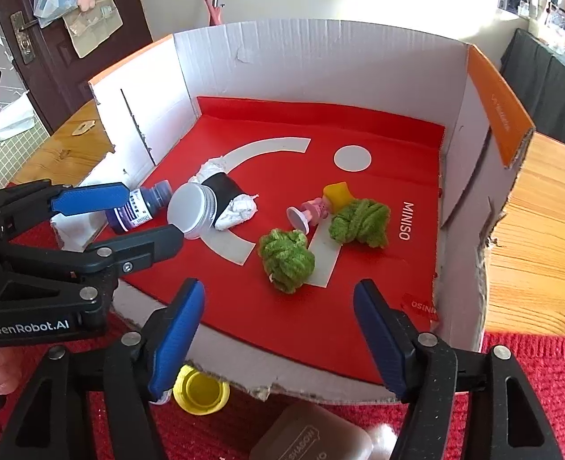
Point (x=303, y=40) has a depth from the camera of 0.194 meters.
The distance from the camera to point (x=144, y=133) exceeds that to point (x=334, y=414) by 0.123 meters.
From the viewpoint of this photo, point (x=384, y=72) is 0.187 meters away.
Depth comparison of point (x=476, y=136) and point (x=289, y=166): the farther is point (x=289, y=166).
